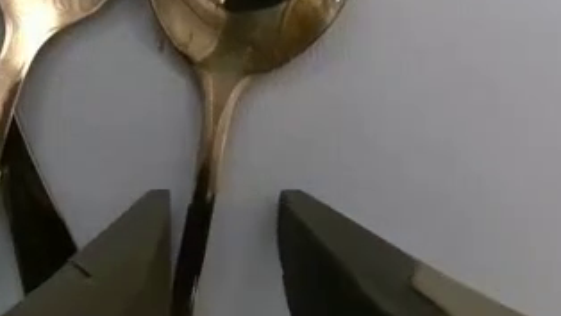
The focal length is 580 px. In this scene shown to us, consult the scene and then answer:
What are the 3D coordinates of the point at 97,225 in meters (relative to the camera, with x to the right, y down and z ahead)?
(-0.031, 0.012, 0.096)

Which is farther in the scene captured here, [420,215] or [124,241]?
[420,215]

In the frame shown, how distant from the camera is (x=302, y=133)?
10.3cm

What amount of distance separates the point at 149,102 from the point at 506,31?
66 mm

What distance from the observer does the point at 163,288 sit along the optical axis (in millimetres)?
85

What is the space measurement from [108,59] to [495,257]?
0.08 meters

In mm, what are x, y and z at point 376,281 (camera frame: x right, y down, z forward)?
(11, 15, 75)

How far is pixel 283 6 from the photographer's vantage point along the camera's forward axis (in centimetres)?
9.8

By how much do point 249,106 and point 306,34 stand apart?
0.01m

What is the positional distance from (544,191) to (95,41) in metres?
0.09

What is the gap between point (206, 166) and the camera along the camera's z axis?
3.90 inches

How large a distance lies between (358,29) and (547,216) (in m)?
0.05

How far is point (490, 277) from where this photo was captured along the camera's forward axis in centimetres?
11.5

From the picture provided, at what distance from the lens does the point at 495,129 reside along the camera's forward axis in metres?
0.11

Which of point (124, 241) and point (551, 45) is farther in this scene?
point (551, 45)

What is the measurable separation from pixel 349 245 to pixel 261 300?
0.084ft

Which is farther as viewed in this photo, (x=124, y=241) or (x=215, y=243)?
(x=215, y=243)

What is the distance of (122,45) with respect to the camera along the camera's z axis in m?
0.09

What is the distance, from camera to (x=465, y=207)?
0.11 m

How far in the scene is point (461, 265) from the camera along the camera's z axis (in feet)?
0.37

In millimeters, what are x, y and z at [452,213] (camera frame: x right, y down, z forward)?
(30, 10, 113)
